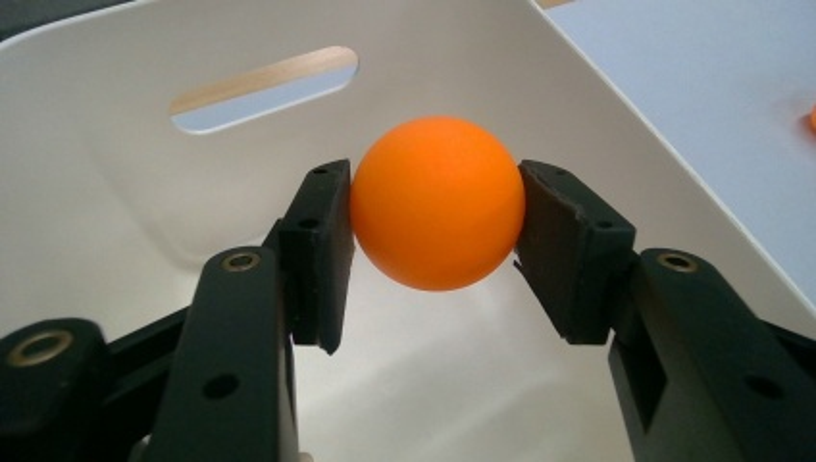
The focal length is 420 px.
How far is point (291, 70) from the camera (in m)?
0.313
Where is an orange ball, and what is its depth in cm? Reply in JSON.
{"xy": [437, 187], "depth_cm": 9.7}
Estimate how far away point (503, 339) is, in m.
0.236
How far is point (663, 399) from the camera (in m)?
0.064
